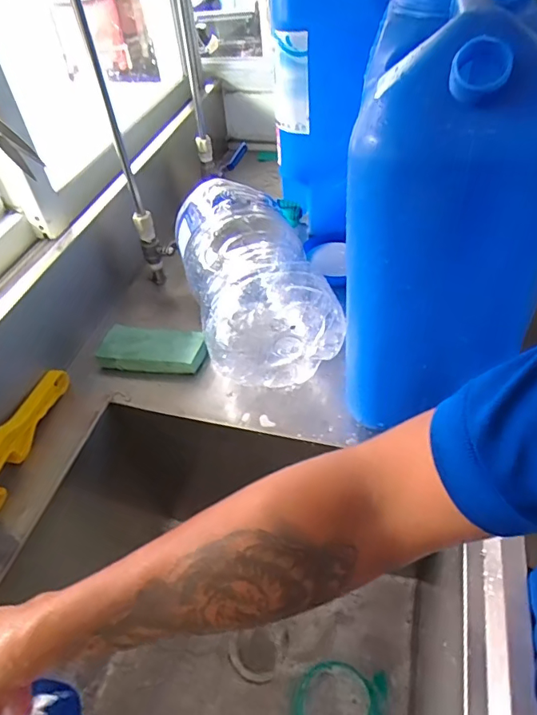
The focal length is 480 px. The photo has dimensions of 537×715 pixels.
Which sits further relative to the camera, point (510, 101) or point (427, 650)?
point (427, 650)

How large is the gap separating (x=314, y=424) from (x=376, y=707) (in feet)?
1.468

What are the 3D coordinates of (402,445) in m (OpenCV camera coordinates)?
(0.075, 0.049, 0.270)

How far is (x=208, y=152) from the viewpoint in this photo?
0.907 meters

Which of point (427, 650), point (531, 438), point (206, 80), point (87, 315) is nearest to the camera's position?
point (531, 438)

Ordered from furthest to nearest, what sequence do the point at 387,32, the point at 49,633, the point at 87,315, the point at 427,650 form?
the point at 87,315, the point at 427,650, the point at 387,32, the point at 49,633

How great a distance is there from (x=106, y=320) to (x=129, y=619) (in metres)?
0.663

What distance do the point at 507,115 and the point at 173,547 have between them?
0.343 metres

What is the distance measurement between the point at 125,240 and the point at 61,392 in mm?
281

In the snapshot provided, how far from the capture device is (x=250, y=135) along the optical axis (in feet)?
3.716

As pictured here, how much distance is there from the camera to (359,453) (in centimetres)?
28.2

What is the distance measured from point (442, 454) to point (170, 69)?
113.2 cm

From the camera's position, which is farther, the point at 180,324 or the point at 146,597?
the point at 180,324

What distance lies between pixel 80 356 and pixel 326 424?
1.247 feet

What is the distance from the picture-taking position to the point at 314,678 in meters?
0.740

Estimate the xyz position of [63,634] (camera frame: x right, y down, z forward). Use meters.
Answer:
(-0.117, 0.158, 0.278)

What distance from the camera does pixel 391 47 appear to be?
435mm

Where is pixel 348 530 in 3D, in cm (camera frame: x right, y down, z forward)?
(4.6, 10.0, 28.2)

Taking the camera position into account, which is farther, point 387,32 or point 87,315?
point 87,315

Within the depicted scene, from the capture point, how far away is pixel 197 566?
283mm

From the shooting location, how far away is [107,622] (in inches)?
11.09

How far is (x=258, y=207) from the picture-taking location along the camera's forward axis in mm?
660

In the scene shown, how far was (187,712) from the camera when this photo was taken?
727 mm
